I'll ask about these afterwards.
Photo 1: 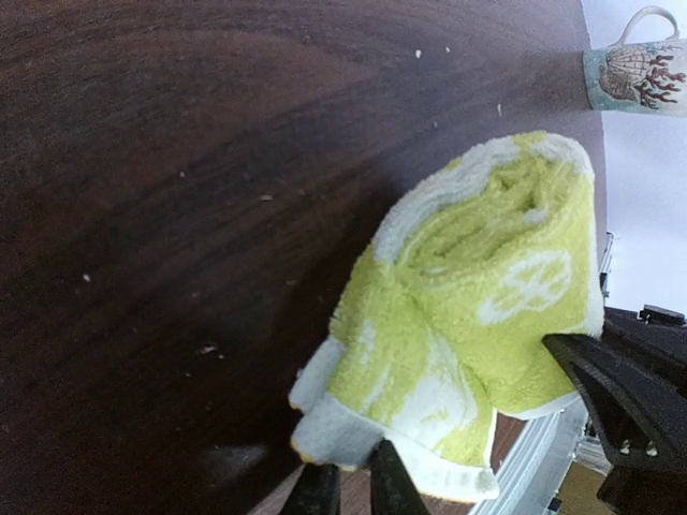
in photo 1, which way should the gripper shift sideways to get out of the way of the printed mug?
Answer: Left
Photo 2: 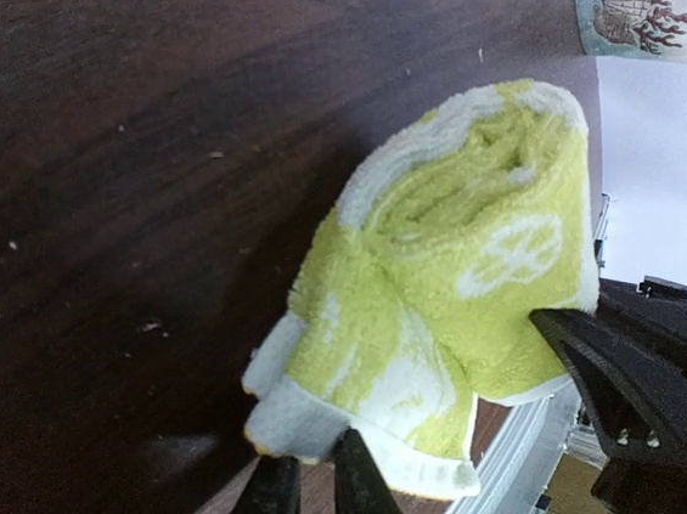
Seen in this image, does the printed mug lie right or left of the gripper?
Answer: Right
